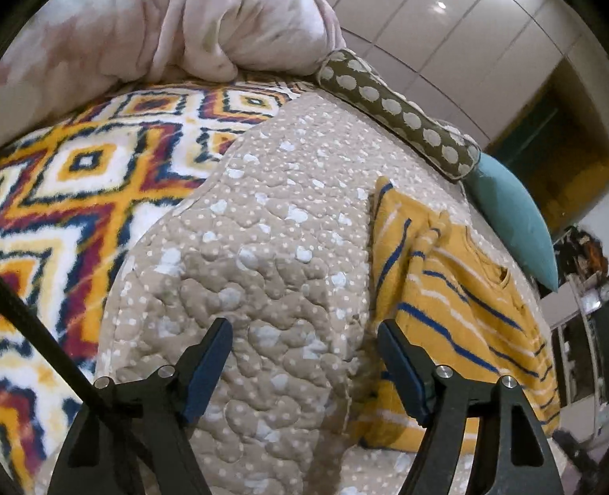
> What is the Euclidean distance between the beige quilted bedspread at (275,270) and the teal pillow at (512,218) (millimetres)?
566
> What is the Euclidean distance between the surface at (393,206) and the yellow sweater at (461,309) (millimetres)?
109
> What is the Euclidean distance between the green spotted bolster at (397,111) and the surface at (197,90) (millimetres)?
377
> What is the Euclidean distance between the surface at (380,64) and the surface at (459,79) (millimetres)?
660
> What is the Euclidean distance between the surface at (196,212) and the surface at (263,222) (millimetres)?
46
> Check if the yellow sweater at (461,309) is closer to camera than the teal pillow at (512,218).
Yep.
